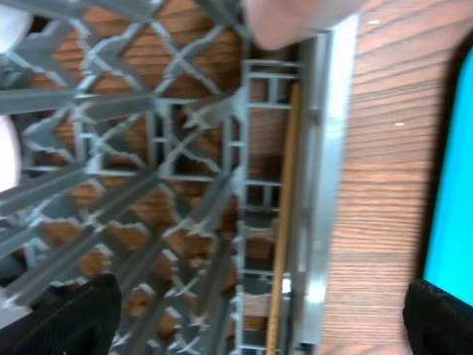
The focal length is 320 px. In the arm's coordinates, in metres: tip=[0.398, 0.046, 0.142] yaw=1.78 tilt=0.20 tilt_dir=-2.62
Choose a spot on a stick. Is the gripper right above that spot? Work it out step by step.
Stick: at (287, 187)
Where the gripper would land: (274, 175)
Gap right in the image: about 0.008 m
Gap up in the image: about -0.005 m
Image right, in the arm's axes = (cos(yaw), sin(yaw)) = (cos(1.78), sin(1.78)) = (-0.208, 0.978)
Image up, in the arm's axes = (-sin(yaw), cos(yaw)) = (-0.978, -0.208)
Move = gap right * image right + gap up * image up = 0.008 * (-0.208, 0.978) + (-0.005) * (-0.978, -0.208) = (0.003, 0.009) m
New position = tip + move = (0.398, 0.046) + (0.003, 0.009) = (0.401, 0.055) m
Distance to move = sqrt(0.003^2 + 0.009^2) = 0.009 m
Lined up (within 0.02 m)? 0.009 < 0.02, so yes
